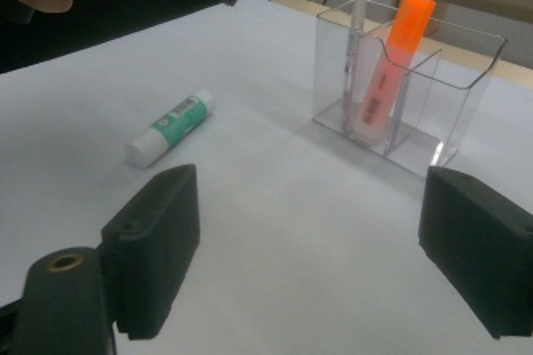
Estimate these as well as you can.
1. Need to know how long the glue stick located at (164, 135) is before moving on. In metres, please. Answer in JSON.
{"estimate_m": 0.097}
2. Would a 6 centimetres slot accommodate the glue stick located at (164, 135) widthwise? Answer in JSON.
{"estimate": true}
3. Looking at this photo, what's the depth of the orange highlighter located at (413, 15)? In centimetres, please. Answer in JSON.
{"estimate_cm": 26.2}
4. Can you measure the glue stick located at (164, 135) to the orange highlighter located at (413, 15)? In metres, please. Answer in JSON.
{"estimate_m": 0.221}
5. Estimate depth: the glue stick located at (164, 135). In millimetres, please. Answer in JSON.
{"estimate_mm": 298}
